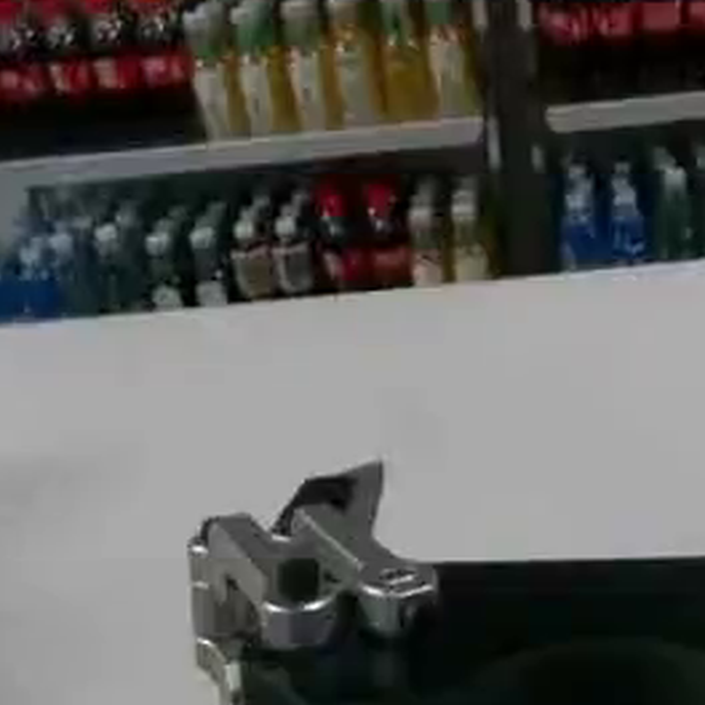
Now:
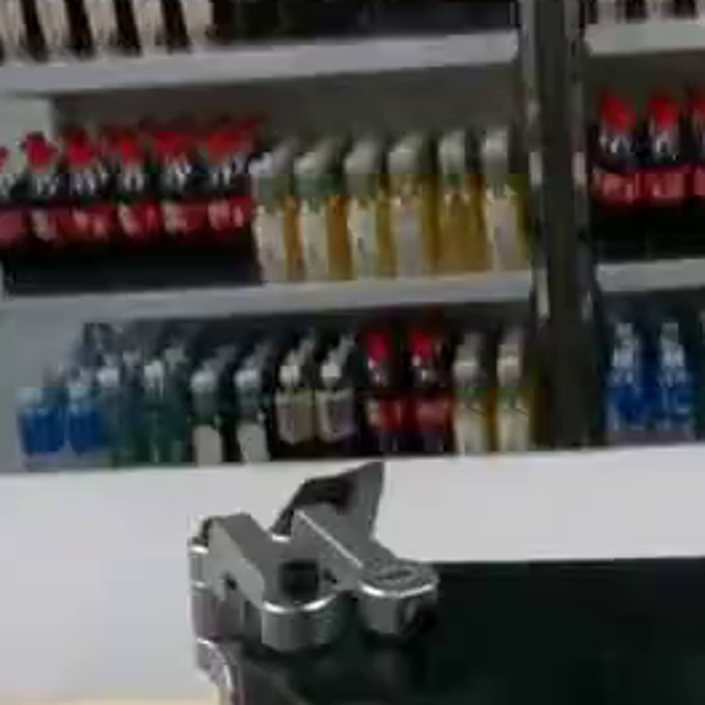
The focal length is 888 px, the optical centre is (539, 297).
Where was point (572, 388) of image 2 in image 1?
[527, 230]
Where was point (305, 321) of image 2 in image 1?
[255, 177]
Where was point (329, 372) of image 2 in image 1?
[284, 227]
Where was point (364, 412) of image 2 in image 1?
[322, 264]
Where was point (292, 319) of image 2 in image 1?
[241, 174]
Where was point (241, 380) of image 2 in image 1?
[196, 239]
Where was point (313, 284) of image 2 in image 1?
[260, 138]
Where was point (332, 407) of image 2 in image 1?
[289, 261]
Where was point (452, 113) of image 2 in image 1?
out of view
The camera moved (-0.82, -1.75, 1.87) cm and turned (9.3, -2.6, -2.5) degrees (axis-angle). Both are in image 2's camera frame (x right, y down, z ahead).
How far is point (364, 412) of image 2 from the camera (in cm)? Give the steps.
Match in image 1: (322, 264)
Lens distortion: small
With the camera's turn undone = (322, 264) rotated by (-9.3, 2.6, 2.5) degrees = (362, 400)
Disparity in y = 400 - 412 = -12 px
Pixels from centre = 400 - 297 = 103 px
Depth = (focal length * move down - pixels from centre * move ahead) / disparity = (888 * (-1.75) - 103 * 1.87) / (-12) = (-1554 - 192.61) / (-12) = -1746.61 / (-12) = 145.6 cm
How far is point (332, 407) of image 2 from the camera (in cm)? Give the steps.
Match in image 1: (289, 261)
Lens distortion: small
With the camera's turn undone = (289, 261) rotated by (-9.3, 2.6, 2.5) degrees = (329, 395)
Disparity in y = 395 - 407 = -12 px
Pixels from centre = 395 - 297 = 98 px
Depth = (focal length * move down - pixels from centre * move ahead) / disparity = (888 * (-1.75) - 98 * 1.87) / (-12) = (-1554 - 183.26) / (-12) = -1737.26 / (-12) = 144.8 cm
